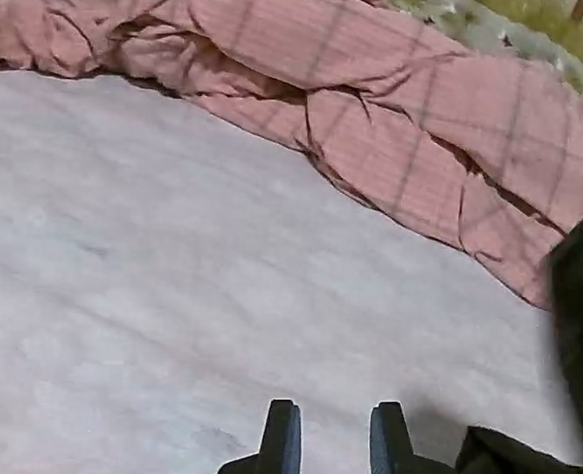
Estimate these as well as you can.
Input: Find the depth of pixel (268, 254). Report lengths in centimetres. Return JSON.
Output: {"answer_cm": 47.5}
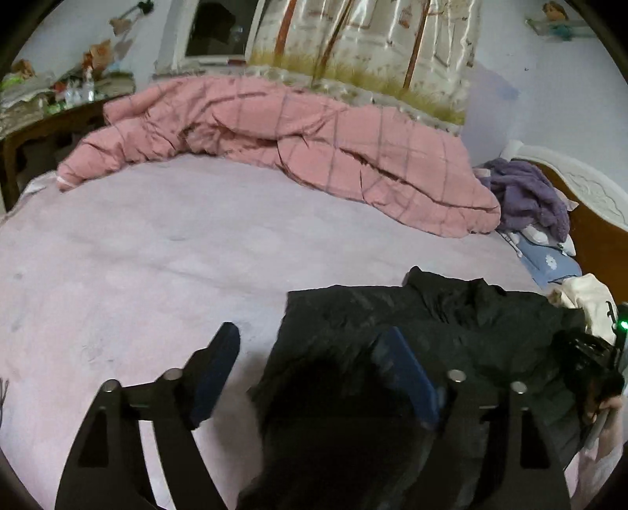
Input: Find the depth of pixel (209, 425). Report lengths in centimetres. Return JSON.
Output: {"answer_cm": 15.5}
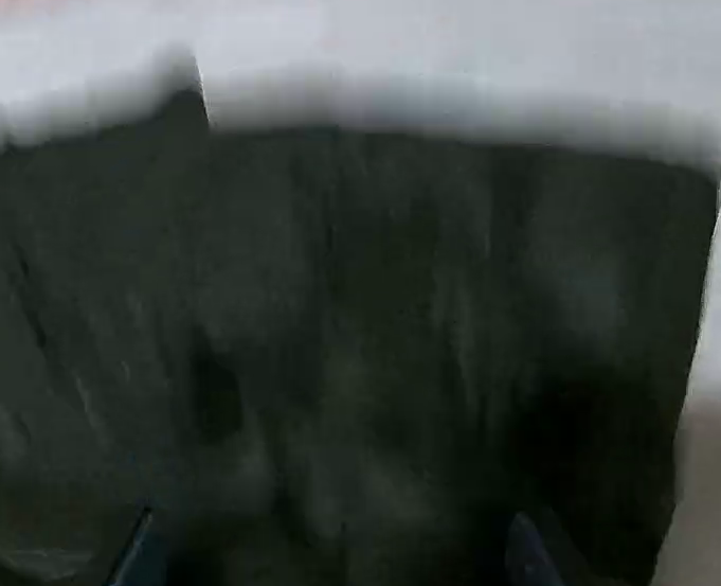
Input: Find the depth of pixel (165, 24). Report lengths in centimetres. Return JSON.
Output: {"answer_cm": 44.7}
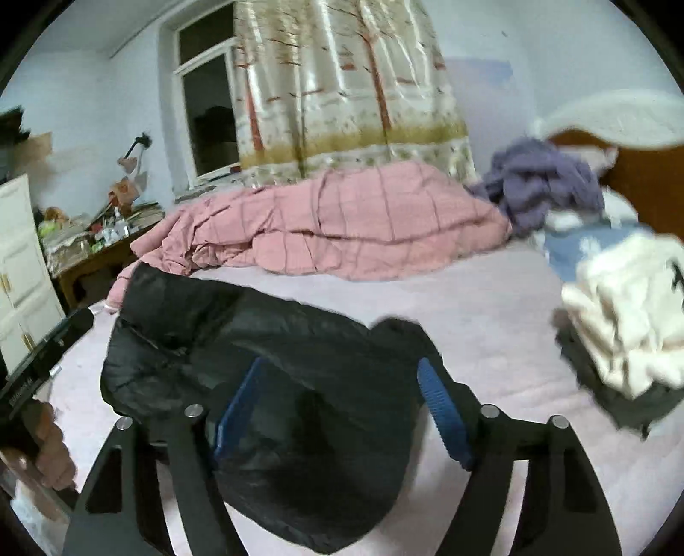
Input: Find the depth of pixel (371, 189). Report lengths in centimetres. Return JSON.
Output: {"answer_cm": 61.2}
